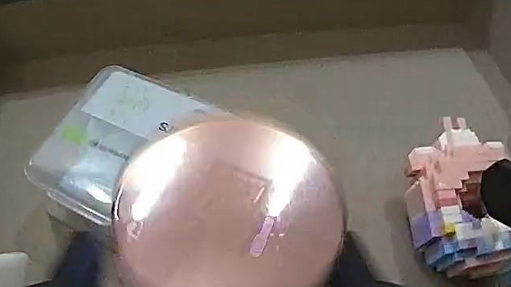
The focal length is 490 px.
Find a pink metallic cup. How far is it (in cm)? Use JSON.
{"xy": [230, 218], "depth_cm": 9.4}
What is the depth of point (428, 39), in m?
0.25
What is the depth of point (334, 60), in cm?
23.9
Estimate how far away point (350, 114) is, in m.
0.22
